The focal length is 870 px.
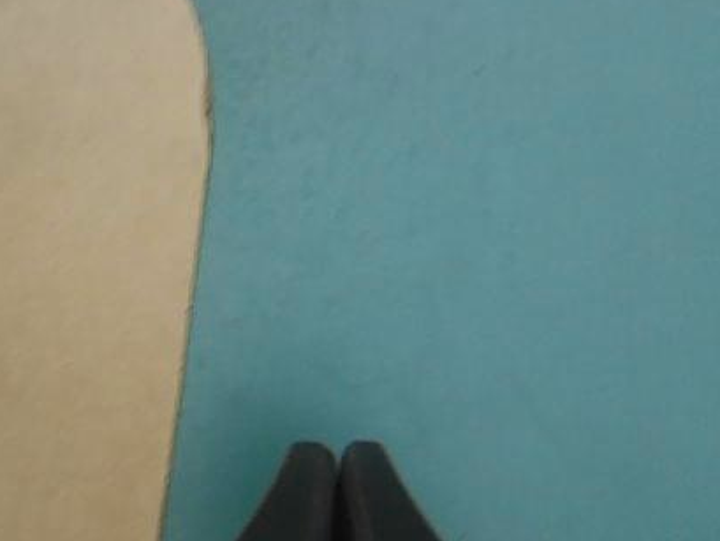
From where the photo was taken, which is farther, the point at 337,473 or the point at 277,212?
the point at 277,212

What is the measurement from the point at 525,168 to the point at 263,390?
130 mm

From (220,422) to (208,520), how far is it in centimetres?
3.4

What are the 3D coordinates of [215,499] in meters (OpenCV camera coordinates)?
(-0.050, 0.080, 0.300)

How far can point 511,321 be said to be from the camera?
1.061ft

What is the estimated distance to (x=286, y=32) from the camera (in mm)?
337

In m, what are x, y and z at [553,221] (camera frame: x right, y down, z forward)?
(0.073, -0.019, 0.332)

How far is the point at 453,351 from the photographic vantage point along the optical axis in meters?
0.319

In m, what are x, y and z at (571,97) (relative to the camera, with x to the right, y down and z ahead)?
(0.082, -0.067, 0.343)

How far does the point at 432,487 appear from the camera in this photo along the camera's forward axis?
0.309 m

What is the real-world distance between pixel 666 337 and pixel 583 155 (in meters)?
0.075

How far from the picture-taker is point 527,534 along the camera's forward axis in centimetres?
30.8

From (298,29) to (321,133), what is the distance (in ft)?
0.141

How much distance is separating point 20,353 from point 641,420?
22.4cm

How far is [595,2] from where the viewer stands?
0.351 metres

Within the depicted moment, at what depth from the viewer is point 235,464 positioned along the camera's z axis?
0.995ft

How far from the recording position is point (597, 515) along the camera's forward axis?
0.312 meters

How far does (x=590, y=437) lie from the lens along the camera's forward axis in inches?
12.50

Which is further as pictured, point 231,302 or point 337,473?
point 231,302

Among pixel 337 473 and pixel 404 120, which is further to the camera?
pixel 404 120

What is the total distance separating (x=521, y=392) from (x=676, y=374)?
0.190 ft
